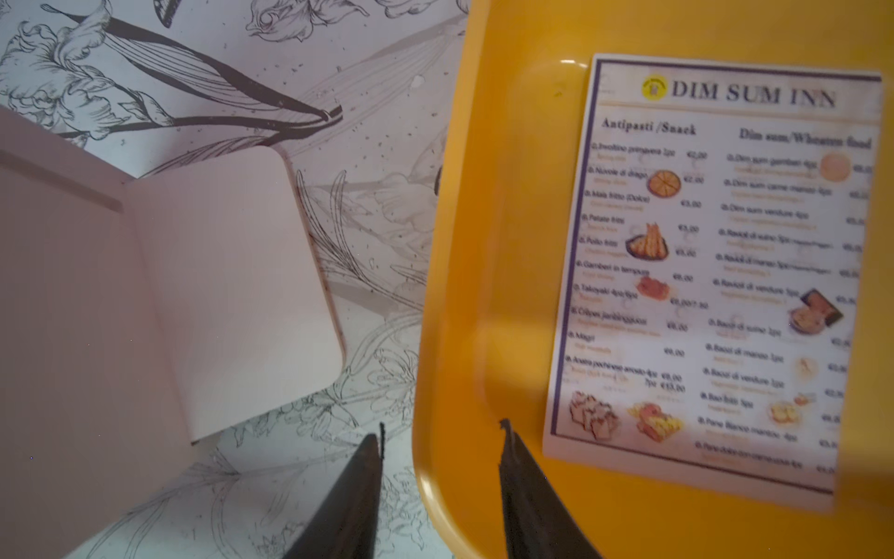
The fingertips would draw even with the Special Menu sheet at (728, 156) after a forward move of 11.5 centimetres.
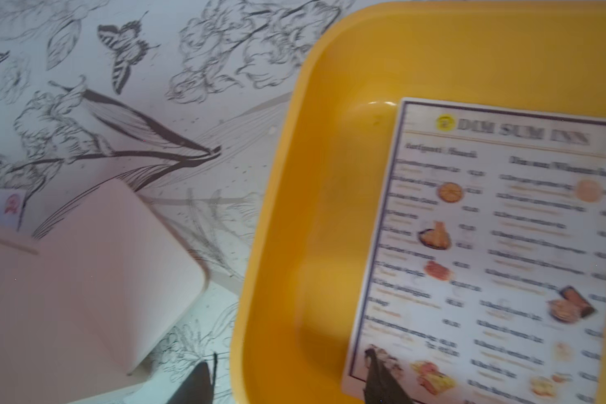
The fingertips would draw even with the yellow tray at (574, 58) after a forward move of 12.0 centimetres.
